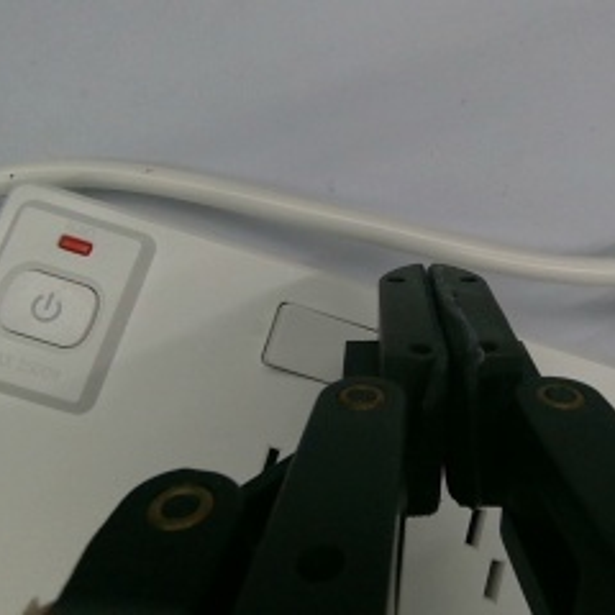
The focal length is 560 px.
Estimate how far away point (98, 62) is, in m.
0.151
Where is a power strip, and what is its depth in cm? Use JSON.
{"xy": [139, 354], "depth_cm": 11.4}
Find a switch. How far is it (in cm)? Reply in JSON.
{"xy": [47, 308], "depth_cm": 11.1}
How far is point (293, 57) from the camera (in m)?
0.158
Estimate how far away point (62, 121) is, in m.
0.146
